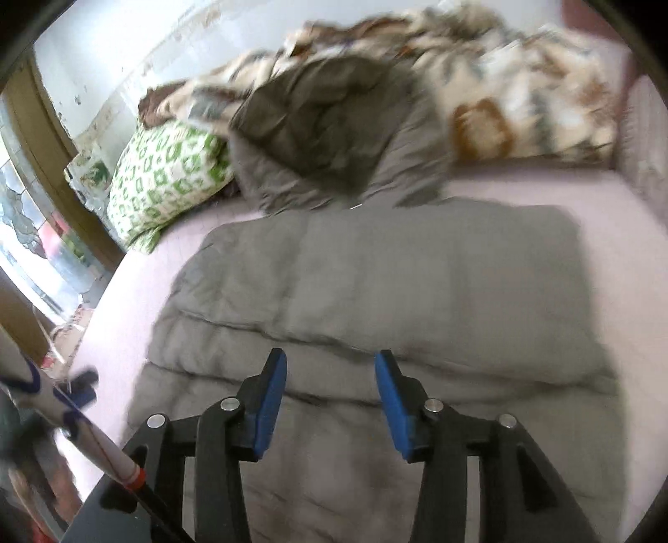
pixel (302, 402) depth from viewpoint	7.3 inches
distance from pixel (206, 152) to pixel (258, 289)	12.3 inches
distance from camera to pixel (258, 289)	9.0 inches
range to pixel (349, 119)	11.0 inches
nearer to lens (pixel (347, 309) / pixel (180, 324))	Pixel (347, 309)
pixel (347, 309) → pixel (302, 402) length	3.2 inches
depth reading for pixel (206, 152)	14.3 inches
pixel (440, 90) depth estimate	11.6 inches
